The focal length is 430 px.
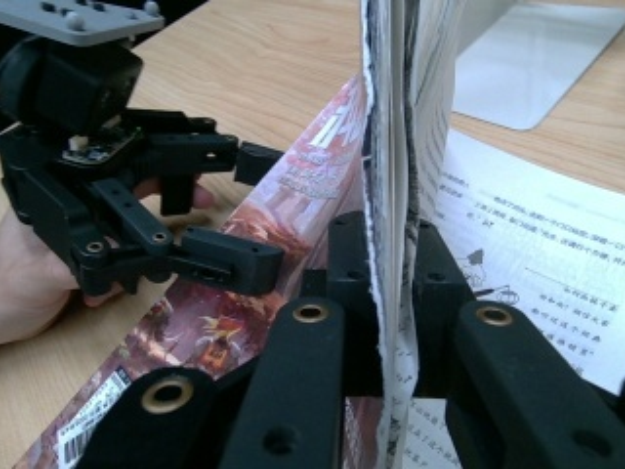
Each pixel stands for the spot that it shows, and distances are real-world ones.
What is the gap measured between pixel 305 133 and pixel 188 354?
12.0 centimetres

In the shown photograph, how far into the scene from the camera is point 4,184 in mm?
189

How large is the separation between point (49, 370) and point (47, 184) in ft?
0.382

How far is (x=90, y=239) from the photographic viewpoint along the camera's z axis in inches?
6.54

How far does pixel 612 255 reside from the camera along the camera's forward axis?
17.3 cm

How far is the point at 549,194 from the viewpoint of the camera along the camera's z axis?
20.2cm

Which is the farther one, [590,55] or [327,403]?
[590,55]

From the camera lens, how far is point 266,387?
56mm

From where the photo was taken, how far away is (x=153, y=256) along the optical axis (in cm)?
16.7

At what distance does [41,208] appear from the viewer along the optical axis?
17.7 centimetres

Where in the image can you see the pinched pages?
(395, 127)

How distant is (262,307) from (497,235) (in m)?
0.115

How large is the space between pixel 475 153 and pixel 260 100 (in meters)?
0.179

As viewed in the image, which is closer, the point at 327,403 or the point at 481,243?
the point at 327,403

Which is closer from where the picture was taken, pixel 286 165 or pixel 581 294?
pixel 581 294

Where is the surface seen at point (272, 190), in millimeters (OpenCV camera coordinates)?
(-19, -21, 208)

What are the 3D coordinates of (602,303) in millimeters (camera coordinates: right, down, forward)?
(117, 28, 163)

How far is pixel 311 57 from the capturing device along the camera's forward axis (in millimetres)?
357
